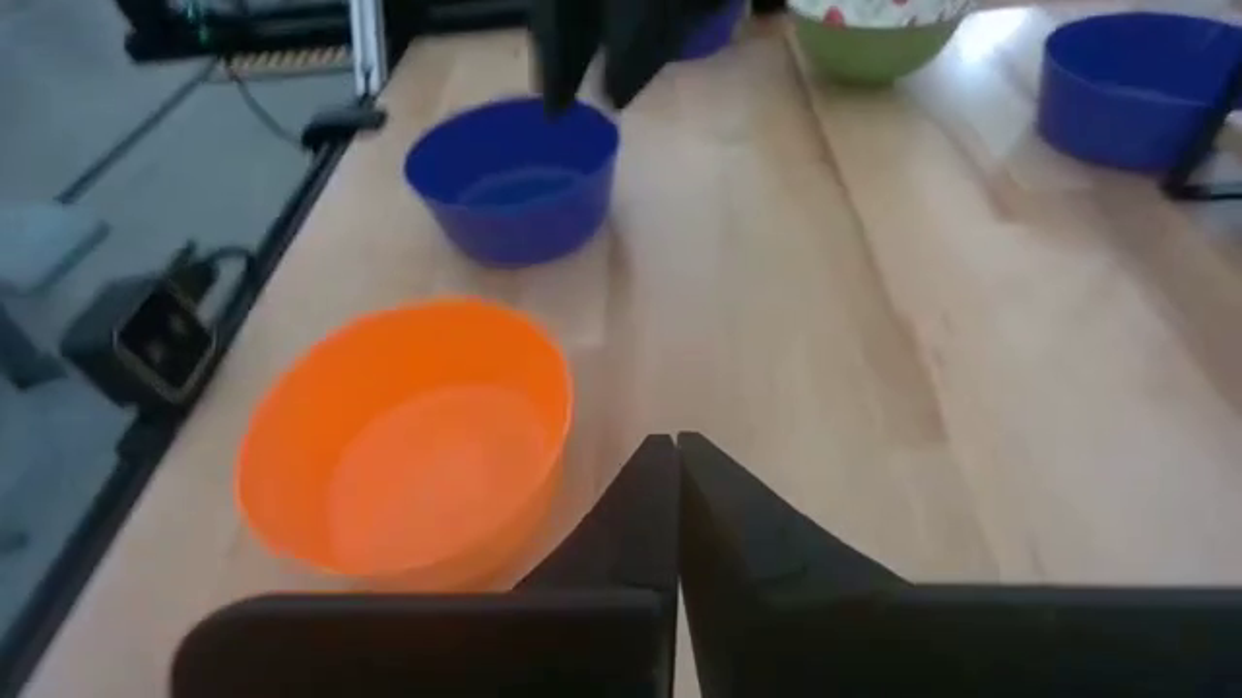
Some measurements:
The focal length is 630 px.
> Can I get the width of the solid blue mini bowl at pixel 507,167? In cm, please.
11.4 cm
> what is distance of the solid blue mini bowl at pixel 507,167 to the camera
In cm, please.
39.7 cm
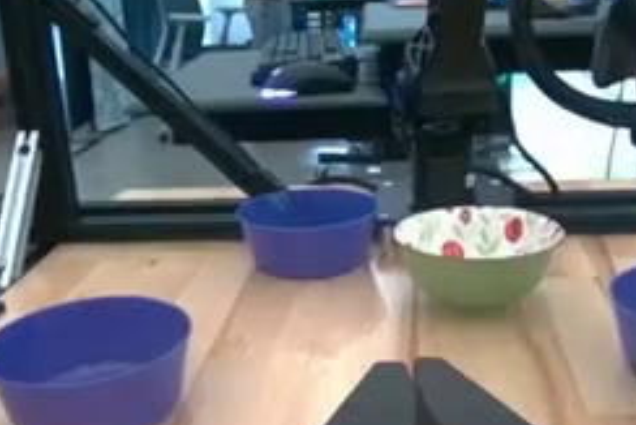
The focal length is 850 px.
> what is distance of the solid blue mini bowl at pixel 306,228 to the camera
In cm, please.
73.3 cm
